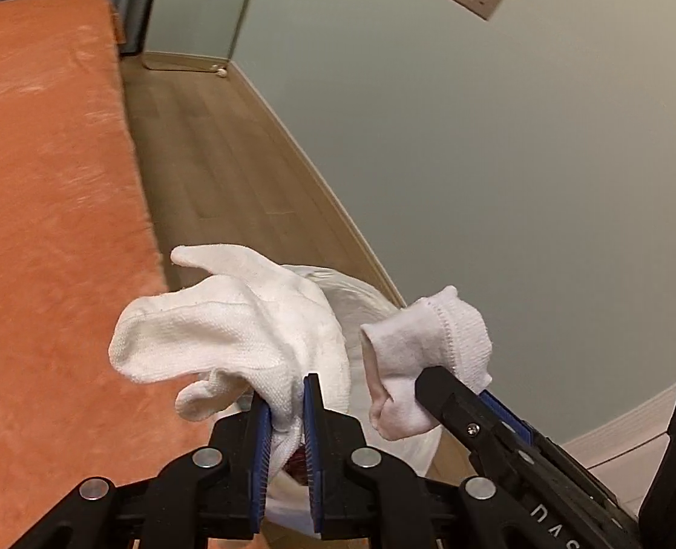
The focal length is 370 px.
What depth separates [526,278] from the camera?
34.11 inches

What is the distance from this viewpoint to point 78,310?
0.942 ft

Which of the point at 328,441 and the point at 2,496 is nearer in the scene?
the point at 328,441

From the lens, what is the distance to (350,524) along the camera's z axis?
0.064m

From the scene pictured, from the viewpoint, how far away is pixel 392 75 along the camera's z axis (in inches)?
41.53

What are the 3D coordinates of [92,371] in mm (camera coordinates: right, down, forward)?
(-209, 84, 263)

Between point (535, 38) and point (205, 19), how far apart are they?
64.89 inches

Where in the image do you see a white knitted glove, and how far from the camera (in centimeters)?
(237,326), 11.4 centimeters

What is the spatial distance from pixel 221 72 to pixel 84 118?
1.593 metres

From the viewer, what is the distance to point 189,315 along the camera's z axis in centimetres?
11.0

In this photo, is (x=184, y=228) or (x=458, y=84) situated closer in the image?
(x=458, y=84)

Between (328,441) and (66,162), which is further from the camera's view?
(66,162)

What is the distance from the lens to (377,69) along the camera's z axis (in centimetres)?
109.2

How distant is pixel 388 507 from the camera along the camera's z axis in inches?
2.49

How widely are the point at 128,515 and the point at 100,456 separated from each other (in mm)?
239

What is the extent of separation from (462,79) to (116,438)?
1069 mm

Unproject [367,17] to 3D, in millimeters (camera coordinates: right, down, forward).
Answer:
(131, -883, 1064)

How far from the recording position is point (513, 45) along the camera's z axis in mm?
747
